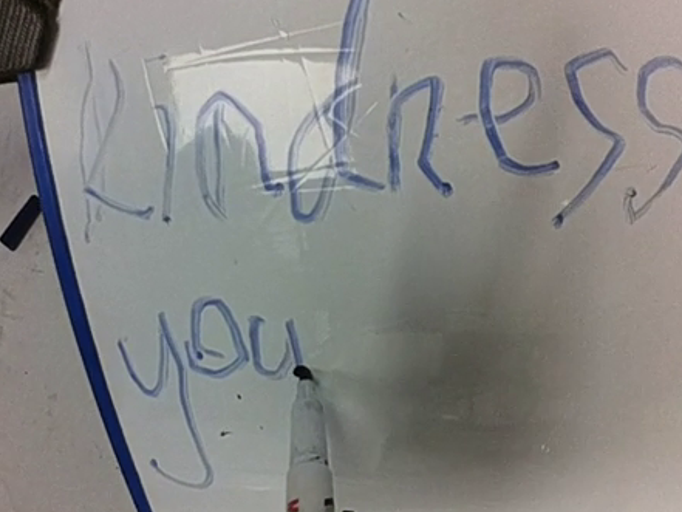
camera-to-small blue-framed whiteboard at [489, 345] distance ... 12.9 cm
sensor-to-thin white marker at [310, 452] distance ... 11.3 cm
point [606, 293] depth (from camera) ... 12.1 cm
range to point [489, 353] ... 13.0 cm
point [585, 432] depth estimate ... 13.6 cm
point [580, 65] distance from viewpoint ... 10.5 cm
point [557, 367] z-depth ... 13.0 cm
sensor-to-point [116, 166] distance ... 12.3 cm
